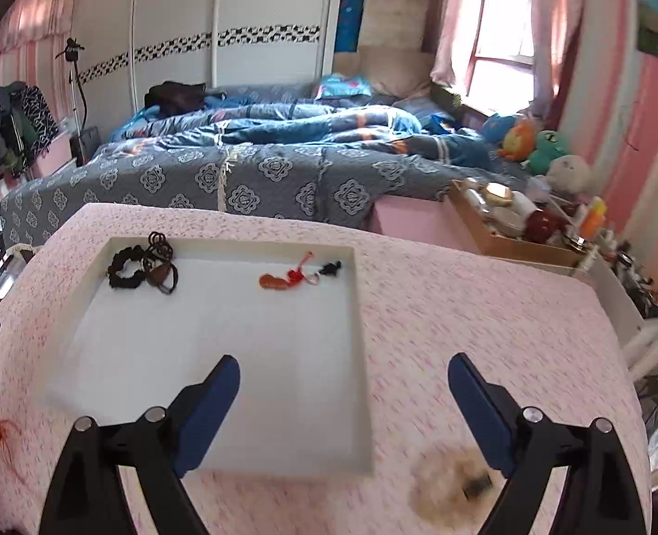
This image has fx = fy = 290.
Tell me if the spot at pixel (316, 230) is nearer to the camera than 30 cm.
No

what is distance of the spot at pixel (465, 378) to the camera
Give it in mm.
Approx. 89 mm

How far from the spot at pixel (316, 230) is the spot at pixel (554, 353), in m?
Approx. 0.365 m

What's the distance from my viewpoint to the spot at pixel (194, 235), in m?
Approx. 0.372 m

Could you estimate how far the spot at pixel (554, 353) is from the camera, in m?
Approx. 0.265 m

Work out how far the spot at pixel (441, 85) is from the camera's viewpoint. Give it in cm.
Approx. 165.6 cm

